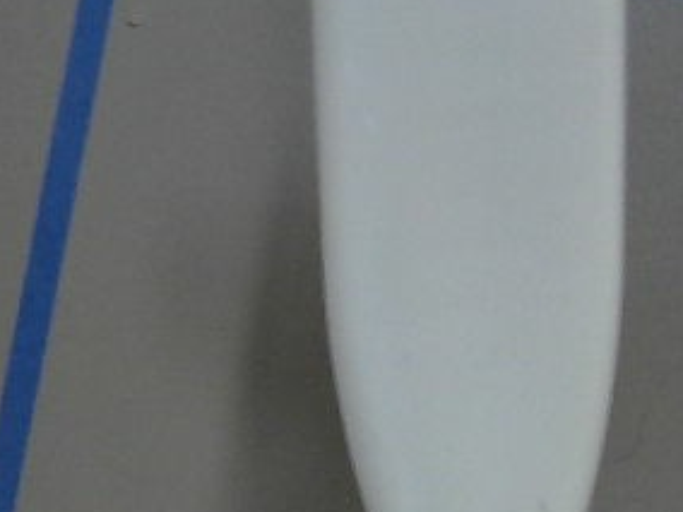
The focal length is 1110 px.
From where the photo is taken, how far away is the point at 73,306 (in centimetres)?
32.2

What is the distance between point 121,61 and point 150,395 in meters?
0.096

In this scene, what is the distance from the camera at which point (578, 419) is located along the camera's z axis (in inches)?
5.01

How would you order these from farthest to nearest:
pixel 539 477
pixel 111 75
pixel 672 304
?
1. pixel 111 75
2. pixel 672 304
3. pixel 539 477

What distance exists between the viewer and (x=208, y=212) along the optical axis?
321mm

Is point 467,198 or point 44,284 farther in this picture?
point 44,284

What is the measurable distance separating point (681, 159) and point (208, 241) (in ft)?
0.442

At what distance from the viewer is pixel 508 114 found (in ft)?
0.424

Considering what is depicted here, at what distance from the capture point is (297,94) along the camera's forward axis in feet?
1.056

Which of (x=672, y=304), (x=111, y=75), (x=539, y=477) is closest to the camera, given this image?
(x=539, y=477)

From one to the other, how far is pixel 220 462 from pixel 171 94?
0.347 feet

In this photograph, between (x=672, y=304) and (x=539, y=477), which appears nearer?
(x=539, y=477)

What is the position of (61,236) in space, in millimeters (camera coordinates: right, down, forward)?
(-80, -5, 324)

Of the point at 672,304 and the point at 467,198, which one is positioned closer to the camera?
the point at 467,198

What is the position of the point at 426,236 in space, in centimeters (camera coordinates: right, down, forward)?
(1.0, -0.2, 12.9)

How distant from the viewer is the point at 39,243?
0.324 meters

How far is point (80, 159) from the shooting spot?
0.325m

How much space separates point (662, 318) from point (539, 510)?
19.4 centimetres

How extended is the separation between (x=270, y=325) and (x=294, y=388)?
0.062ft

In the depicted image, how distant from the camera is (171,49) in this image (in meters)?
0.326

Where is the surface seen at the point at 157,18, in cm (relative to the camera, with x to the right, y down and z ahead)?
(-5.2, -6.7, 32.8)

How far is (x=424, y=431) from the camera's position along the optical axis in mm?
126

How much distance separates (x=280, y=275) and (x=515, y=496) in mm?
197
